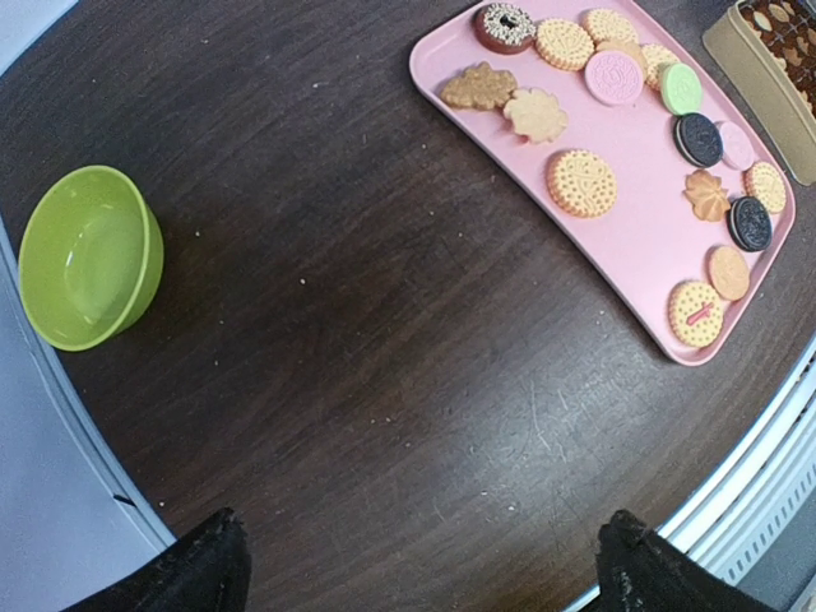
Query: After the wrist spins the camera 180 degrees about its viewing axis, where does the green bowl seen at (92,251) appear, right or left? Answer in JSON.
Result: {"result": "right"}
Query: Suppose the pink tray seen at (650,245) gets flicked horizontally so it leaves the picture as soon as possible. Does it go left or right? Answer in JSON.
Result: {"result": "right"}
